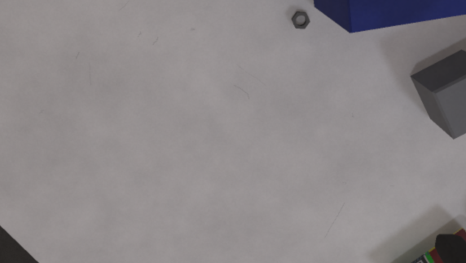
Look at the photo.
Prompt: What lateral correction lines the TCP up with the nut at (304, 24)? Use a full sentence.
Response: Seen from the wrist camera, the nut at (304, 24) is offset from the fingertips by 4.2 centimeters right.

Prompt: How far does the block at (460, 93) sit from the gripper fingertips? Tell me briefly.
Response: The block at (460, 93) lies roughly 18.9 centimeters from the fingertips.

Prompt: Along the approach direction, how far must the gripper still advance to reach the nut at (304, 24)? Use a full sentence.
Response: Measured along the approach axis, the fingertips are short of the nut at (304, 24) by 17.0 centimeters.

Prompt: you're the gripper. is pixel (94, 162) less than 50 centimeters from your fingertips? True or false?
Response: True

